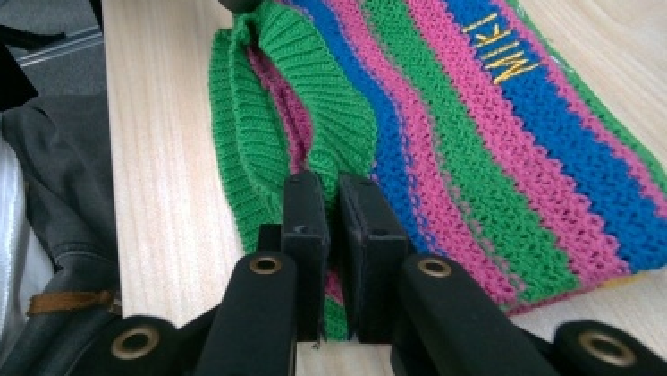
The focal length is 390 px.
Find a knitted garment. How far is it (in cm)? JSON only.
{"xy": [399, 47], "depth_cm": 14.8}
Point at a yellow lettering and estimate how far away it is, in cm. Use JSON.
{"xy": [512, 61], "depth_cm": 12.6}
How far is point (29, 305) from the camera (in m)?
0.245
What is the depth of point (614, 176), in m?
0.096
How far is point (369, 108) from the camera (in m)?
0.117
